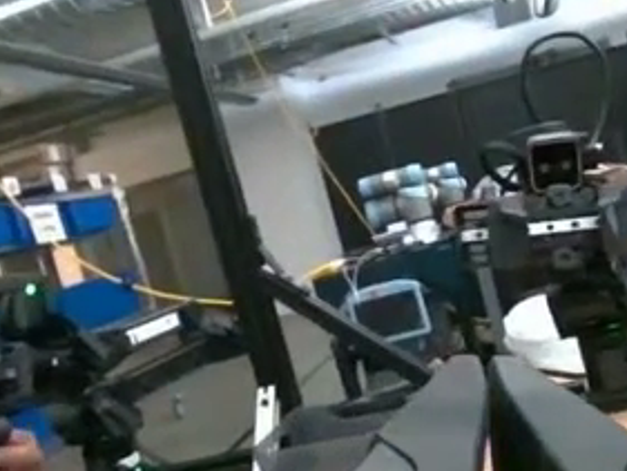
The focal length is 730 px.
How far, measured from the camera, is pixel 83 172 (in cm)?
496.7

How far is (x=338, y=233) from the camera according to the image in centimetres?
464.3

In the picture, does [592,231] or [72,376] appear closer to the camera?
[592,231]

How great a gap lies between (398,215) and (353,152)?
147.6 centimetres

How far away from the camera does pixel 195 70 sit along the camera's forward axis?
0.780m

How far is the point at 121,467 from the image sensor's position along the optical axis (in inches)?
35.74

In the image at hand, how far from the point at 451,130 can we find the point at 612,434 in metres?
4.327

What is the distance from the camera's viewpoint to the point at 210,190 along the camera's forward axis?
79.9 centimetres

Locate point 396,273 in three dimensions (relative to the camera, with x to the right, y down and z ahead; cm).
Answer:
(33.5, 15.0, 283.3)

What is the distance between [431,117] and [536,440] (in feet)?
14.304

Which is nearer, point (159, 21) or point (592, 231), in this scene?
point (592, 231)

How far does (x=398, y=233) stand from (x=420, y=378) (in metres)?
2.195

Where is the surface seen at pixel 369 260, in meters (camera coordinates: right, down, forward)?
(0.232, 0.098, 2.860)

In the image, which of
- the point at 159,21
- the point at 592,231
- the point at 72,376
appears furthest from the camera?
the point at 72,376

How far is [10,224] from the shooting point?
4.065 meters

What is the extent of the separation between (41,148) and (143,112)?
69.7 centimetres

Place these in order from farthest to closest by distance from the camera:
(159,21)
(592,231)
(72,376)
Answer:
1. (72,376)
2. (159,21)
3. (592,231)

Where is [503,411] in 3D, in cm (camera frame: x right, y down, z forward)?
(2.5, 2.3, 9.0)

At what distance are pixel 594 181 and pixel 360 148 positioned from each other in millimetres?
3876

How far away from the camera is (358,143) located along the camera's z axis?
4.423 m

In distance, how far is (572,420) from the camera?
0.248 ft

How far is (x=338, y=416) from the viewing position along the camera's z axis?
79.6 cm
